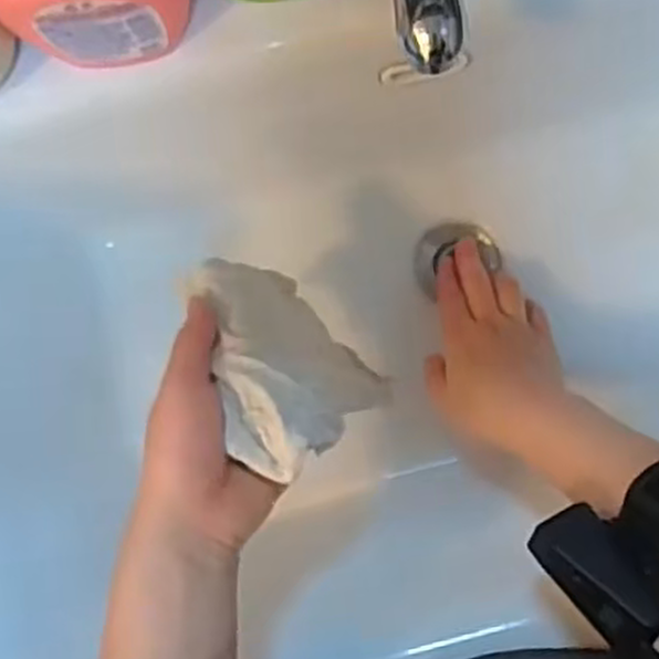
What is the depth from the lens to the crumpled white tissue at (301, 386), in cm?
49.4
